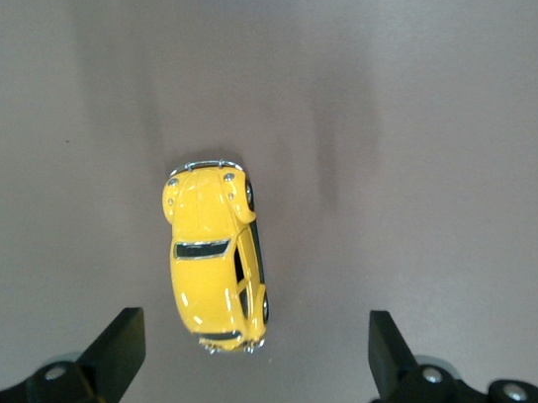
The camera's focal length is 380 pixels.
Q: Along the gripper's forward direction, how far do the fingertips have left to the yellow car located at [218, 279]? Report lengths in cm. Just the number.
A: 2.4
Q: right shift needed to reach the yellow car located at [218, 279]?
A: No.
